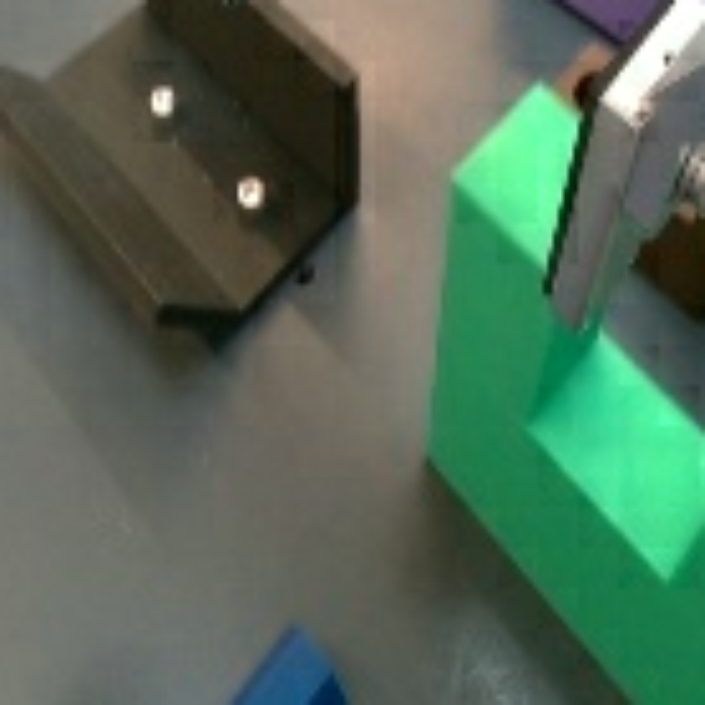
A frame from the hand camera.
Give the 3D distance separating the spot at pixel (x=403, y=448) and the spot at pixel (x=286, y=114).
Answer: Best guess: 10.1 cm.
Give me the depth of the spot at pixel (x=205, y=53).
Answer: About 30.6 cm.
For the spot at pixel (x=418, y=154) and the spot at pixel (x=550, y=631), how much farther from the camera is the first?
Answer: The spot at pixel (x=418, y=154) sits 7.1 cm further back.
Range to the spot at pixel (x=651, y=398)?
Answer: The spot at pixel (x=651, y=398) sits about 19.4 cm away.
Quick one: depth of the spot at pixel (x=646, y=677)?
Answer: It's 20.6 cm away.
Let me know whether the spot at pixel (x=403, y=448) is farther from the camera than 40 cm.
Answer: no
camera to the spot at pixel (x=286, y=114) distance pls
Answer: Close to 28.2 cm.
